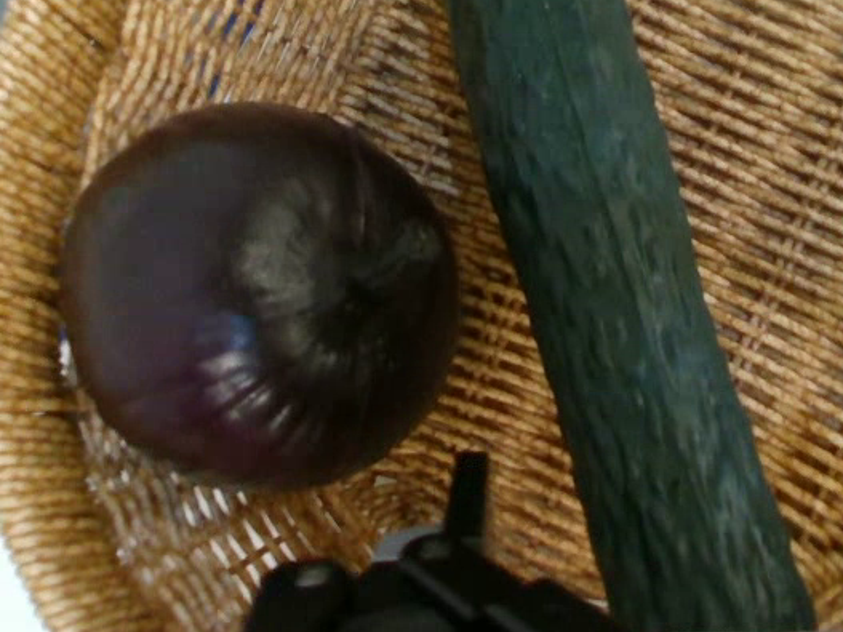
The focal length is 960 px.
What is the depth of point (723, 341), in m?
0.235
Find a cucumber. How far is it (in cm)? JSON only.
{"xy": [624, 300], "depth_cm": 18.2}
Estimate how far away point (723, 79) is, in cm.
23.6
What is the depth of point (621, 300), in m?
0.183
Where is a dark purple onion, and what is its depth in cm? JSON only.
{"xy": [255, 293], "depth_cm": 17.7}
